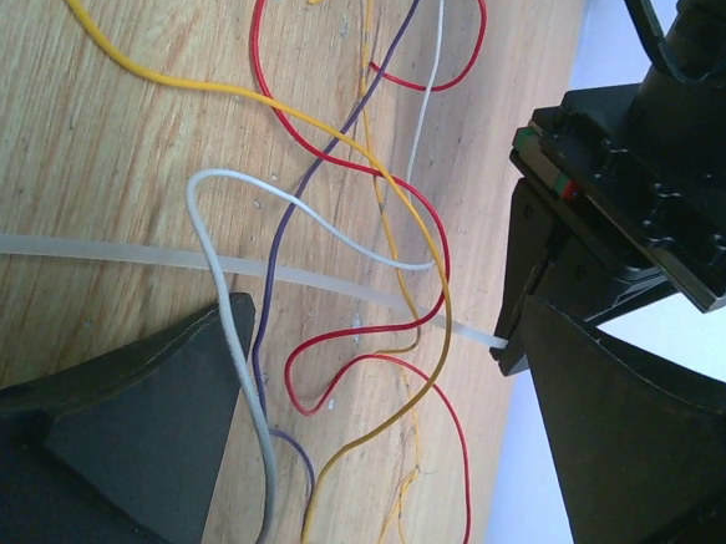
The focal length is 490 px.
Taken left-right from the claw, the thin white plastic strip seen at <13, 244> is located 70 mm to the left.
